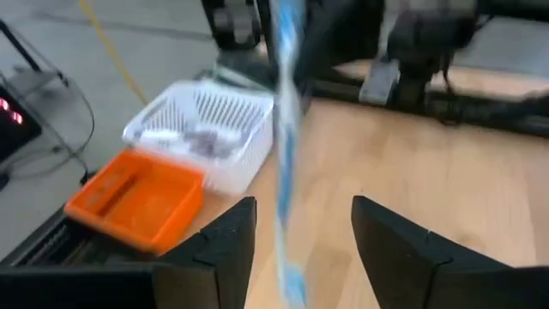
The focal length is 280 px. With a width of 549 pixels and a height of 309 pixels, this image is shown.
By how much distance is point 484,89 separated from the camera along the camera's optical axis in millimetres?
508

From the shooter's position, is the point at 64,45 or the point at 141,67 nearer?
the point at 141,67

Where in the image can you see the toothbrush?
[283, 147]

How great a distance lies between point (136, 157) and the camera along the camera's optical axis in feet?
1.37

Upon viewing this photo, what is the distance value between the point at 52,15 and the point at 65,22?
490mm

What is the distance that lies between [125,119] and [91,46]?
5.373 ft

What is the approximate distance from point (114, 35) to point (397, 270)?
3.88 m

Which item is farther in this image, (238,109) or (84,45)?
(84,45)

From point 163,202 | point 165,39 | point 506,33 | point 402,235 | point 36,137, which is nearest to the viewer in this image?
point 402,235

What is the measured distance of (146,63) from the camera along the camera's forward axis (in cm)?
259.8

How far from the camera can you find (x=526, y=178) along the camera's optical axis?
37.8cm

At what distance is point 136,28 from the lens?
10.613ft

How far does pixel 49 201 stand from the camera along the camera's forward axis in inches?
60.99

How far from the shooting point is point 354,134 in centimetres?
47.2

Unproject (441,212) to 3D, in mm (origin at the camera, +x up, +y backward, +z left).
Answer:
(-71, -357, -213)

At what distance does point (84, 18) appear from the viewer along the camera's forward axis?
11.864ft

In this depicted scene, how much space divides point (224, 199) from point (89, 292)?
377mm

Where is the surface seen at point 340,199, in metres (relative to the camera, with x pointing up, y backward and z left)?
(-0.059, -0.387, -0.089)
